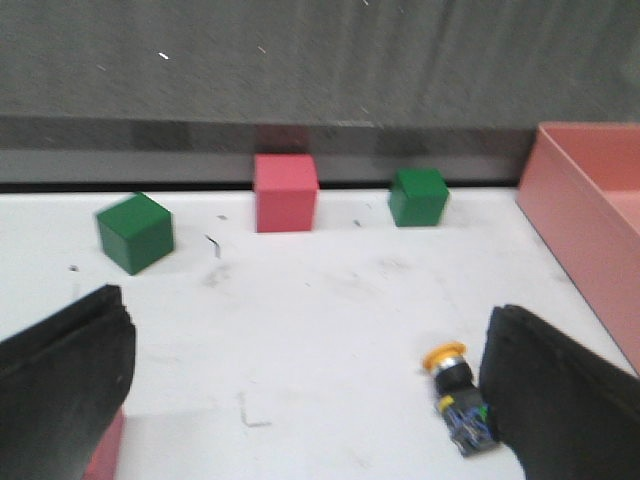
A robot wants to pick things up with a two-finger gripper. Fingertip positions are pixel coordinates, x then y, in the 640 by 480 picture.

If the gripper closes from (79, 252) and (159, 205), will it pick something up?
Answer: Yes

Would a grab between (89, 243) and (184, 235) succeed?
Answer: Yes

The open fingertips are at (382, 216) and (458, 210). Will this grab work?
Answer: Yes

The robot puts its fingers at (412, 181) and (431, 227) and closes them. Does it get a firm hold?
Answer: No

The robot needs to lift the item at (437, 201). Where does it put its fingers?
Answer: [[376, 200], [454, 204]]

